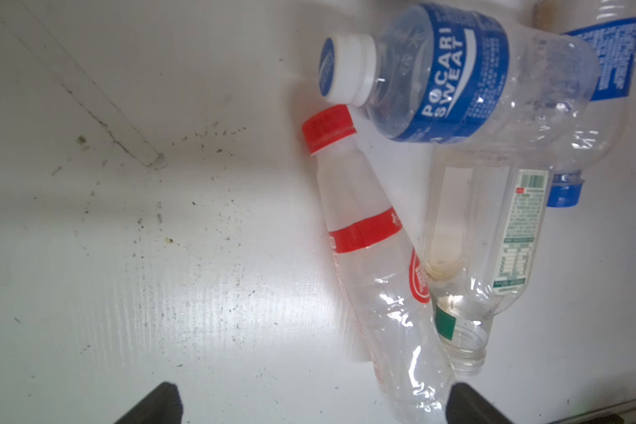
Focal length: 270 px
Q: Whats the length of the red cap at [330, 126]
A: 0.007m
B: 0.028m
C: 0.014m
D: 0.055m
A: B
Q: What's the length of the vector from the bottle at [377, 261] to the red cap at [330, 126]?
A: 0.075m
B: 0.038m
A: A
